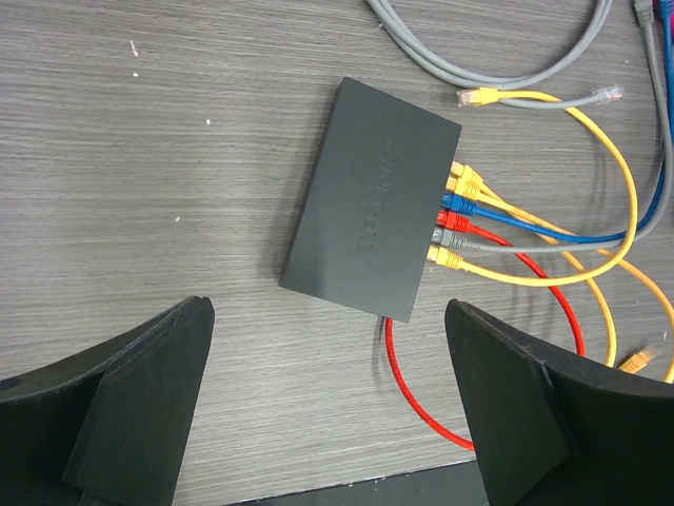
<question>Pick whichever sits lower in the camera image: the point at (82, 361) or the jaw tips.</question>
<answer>the point at (82, 361)</answer>
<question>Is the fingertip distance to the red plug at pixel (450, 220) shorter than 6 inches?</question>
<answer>no</answer>
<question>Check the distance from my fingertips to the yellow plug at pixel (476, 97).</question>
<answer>24.9 centimeters</answer>
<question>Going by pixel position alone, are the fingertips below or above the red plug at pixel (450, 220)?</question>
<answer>below</answer>
